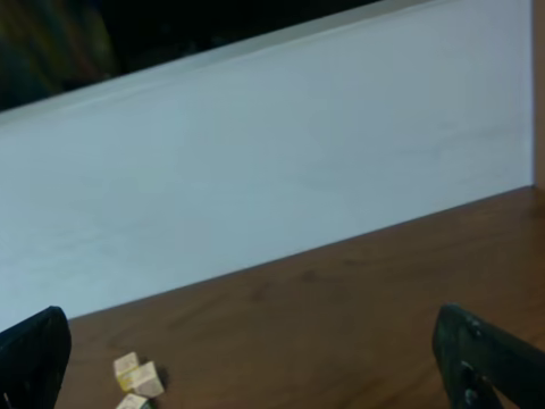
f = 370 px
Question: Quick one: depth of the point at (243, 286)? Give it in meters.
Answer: 0.637

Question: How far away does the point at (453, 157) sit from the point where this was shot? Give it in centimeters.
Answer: 69.0

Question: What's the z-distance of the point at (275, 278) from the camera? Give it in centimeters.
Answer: 63.9

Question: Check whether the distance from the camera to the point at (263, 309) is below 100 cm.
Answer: yes

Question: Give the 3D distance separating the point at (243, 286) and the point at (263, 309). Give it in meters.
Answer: 0.078

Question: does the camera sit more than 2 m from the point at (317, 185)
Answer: no

